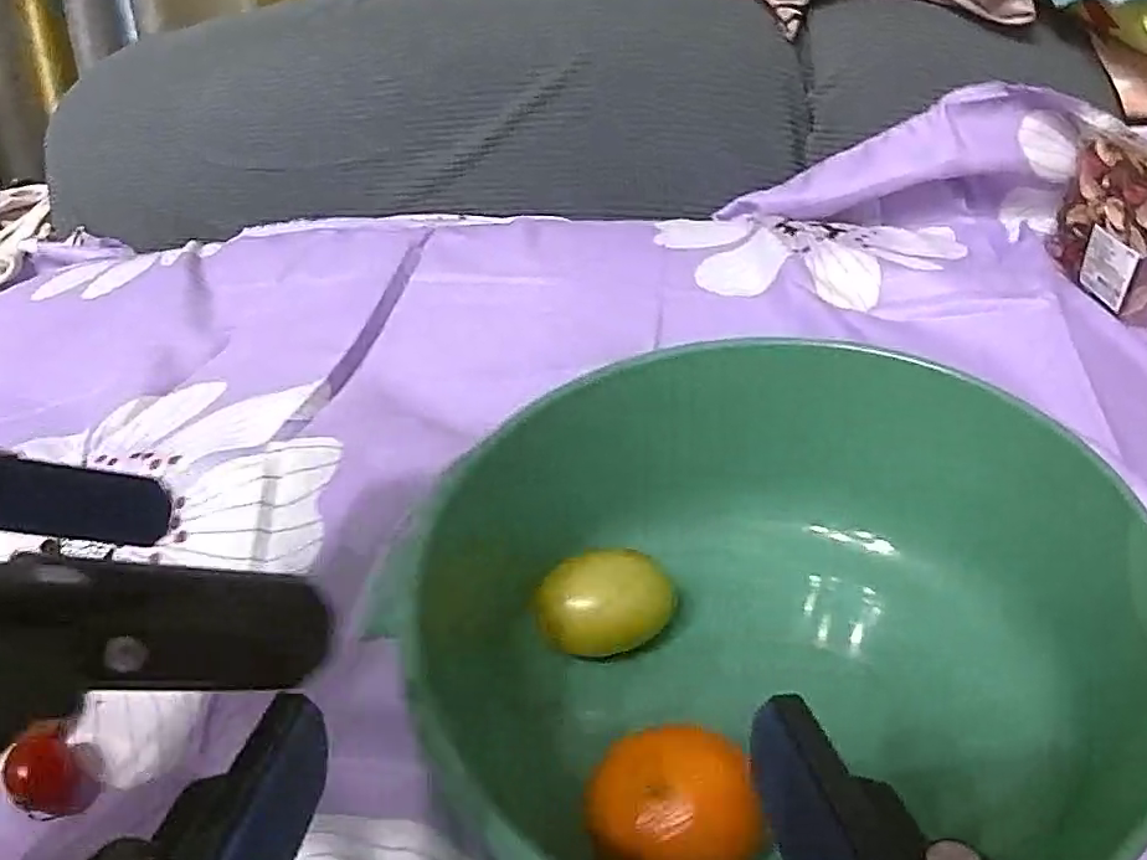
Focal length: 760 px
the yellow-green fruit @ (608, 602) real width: 4.4 cm
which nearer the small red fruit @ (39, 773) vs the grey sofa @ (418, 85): the small red fruit
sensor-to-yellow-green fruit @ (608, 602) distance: 23.1 cm
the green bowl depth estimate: 24.1 cm
